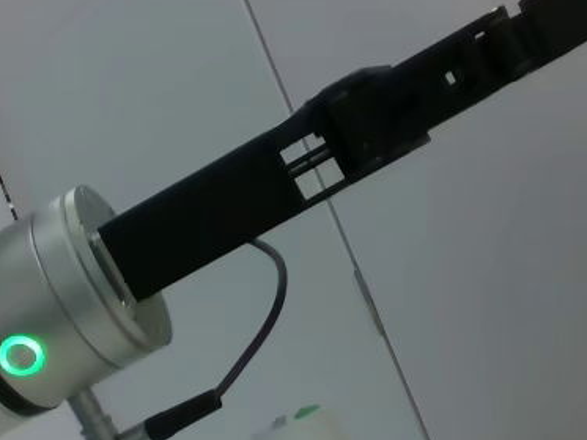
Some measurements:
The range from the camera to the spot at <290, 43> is 61.9 cm.
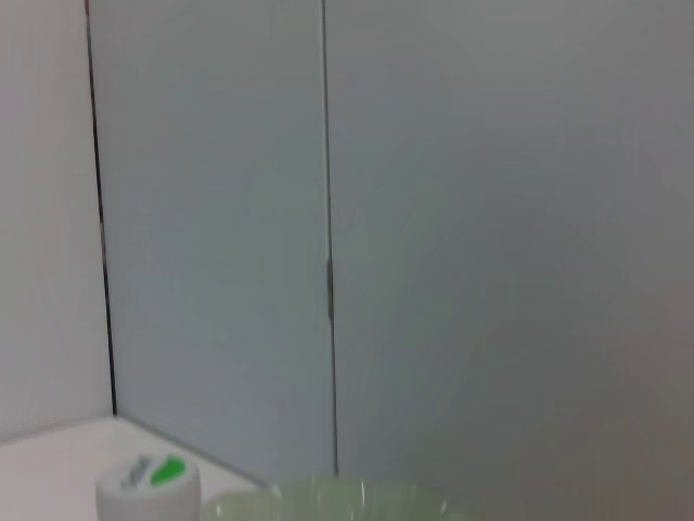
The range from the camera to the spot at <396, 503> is 46.5 cm.
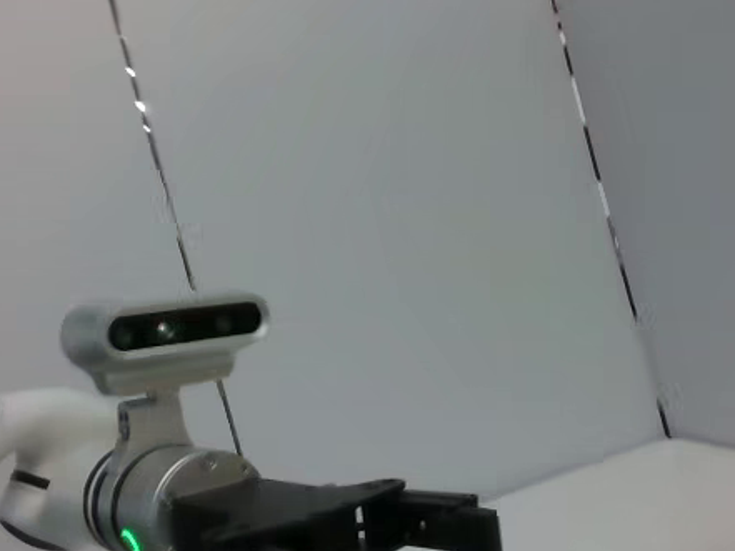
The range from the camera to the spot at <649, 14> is 83.4 cm.
